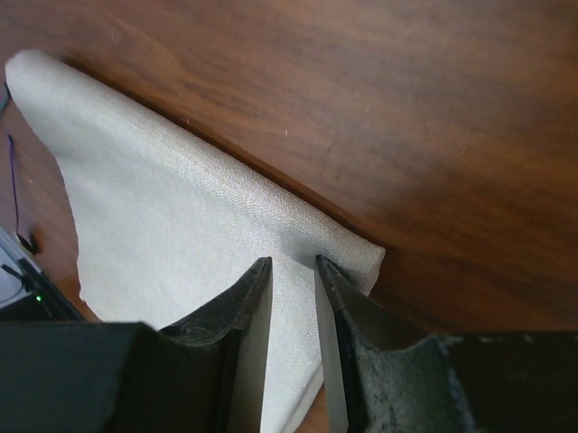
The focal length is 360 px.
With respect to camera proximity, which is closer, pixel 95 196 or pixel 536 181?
pixel 536 181

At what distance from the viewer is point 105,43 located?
193 millimetres

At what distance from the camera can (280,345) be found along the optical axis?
186 millimetres

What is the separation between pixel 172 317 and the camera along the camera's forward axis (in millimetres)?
266

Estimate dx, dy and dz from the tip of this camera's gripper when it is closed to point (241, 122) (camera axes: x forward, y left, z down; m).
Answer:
(0.003, 0.022, -0.061)

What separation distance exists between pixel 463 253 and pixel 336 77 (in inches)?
2.81

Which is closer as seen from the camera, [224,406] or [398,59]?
[224,406]

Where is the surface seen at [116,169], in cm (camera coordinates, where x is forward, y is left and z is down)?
(22.5, 11.5, -3.4)

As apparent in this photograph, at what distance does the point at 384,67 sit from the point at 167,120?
11.7 cm

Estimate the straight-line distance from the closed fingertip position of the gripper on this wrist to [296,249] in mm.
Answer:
7

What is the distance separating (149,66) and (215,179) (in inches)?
2.85

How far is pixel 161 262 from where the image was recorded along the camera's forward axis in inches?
9.69

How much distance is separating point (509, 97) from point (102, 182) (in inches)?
9.83

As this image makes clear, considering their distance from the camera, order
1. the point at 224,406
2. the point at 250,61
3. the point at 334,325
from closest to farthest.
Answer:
the point at 224,406
the point at 334,325
the point at 250,61

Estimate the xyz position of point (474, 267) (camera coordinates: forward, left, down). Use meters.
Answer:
(0.114, -0.057, 0.015)

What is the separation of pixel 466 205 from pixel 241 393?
0.083m

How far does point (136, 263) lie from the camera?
27.4 cm

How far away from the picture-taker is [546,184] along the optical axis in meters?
0.093

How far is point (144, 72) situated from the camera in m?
0.181

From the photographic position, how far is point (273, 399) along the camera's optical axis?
8.12 inches

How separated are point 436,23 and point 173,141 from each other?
0.122m

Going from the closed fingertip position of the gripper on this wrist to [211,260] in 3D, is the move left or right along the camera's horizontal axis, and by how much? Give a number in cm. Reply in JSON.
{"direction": "left", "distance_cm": 4.7}

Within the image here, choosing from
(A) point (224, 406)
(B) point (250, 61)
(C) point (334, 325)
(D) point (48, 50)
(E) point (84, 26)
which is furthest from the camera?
(D) point (48, 50)

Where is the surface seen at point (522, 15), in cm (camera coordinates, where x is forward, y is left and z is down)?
(8.3, -5.3, -4.9)

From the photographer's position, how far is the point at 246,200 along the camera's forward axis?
153 mm

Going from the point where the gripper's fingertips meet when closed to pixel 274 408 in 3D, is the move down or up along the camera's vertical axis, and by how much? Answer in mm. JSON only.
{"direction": "down", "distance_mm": 93}
